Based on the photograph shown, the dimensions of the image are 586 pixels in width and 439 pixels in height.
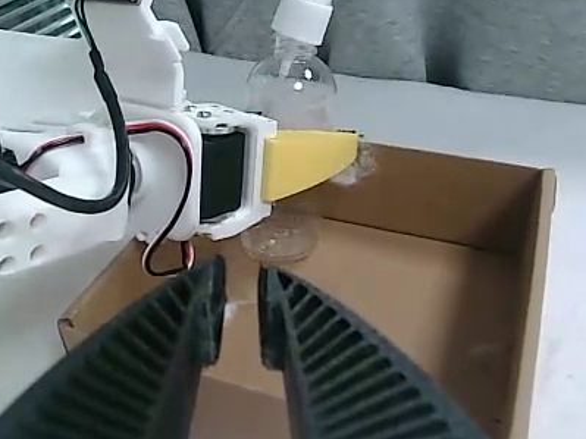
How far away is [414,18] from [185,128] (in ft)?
0.839

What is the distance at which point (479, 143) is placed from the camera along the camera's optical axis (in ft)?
1.382

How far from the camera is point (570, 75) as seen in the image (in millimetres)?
439

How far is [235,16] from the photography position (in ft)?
1.547

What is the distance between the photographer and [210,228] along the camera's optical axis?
0.252 metres

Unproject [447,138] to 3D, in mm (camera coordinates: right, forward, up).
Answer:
(98, 428, 51)

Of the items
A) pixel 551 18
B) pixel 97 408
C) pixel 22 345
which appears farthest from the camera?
pixel 551 18

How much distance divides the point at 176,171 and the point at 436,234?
0.530ft

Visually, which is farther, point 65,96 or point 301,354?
point 65,96

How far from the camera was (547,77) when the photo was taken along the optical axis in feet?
1.452

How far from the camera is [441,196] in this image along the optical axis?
1.069 ft

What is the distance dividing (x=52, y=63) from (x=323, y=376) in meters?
0.486

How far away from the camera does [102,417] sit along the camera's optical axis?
3.57 inches

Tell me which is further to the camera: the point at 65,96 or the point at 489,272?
the point at 65,96

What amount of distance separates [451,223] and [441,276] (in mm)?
28

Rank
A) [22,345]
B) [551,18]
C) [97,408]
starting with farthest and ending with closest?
[551,18], [22,345], [97,408]

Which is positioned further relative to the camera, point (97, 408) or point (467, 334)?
point (467, 334)

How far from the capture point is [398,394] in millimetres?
98

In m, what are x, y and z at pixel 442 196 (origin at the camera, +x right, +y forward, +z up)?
(0.072, 0.326, 0.012)

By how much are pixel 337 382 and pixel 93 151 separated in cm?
14.3

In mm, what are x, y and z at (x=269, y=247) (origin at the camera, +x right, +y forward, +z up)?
(-12, 335, -14)

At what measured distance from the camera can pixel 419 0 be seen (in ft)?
1.376

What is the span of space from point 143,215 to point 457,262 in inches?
6.59
